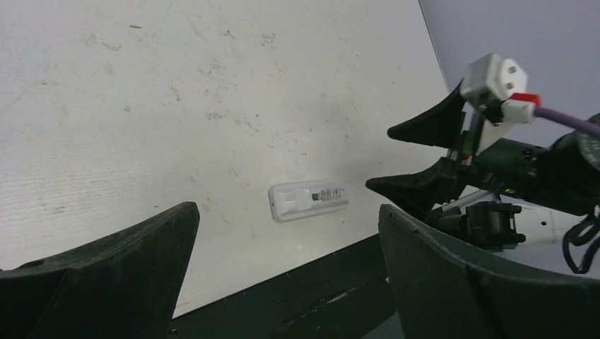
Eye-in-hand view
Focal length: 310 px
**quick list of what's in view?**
pale tabletop, small white rounded object, robot arm, dark gripper jaws

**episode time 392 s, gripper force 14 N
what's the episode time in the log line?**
392 s

**What's the depth of the point at (318, 323) in this frame? Round it.**
0.42 m

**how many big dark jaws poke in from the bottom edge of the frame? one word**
two

**depth from camera for the point at (310, 200)
Round it.**
0.44 m

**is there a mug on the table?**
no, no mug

